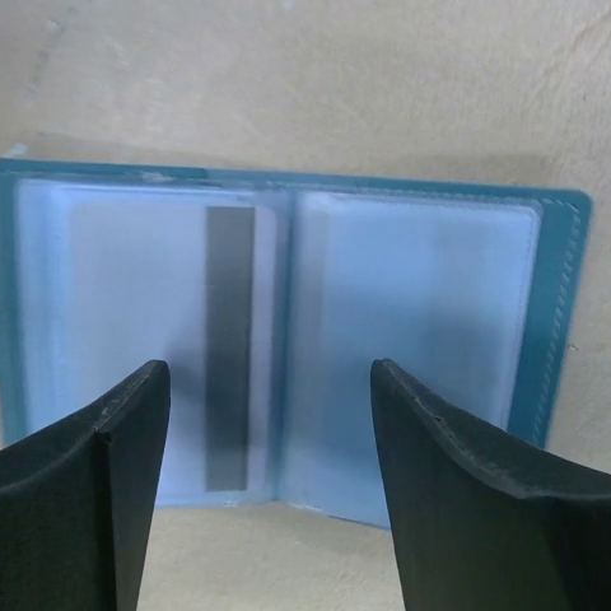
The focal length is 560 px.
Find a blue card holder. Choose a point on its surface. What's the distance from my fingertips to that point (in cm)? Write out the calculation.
Where the fingertips would meet: at (269, 371), depth ≈ 15.0 cm
Blue card holder: at (266, 279), depth ≈ 15.8 cm
Forward = object depth - fingertip depth = 15.8 - 15.0 = 0.8 cm
Right of the fingertips ≈ -0.1 cm
Down from the fingertips ≈ -2.5 cm
Straight-line distance = √(forward² + right² + down²) = √(0.8² + (-0.1)² + (-2.5)²) = 2.6 cm
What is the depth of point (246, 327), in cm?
16.1
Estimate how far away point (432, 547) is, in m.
0.093
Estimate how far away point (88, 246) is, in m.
0.157
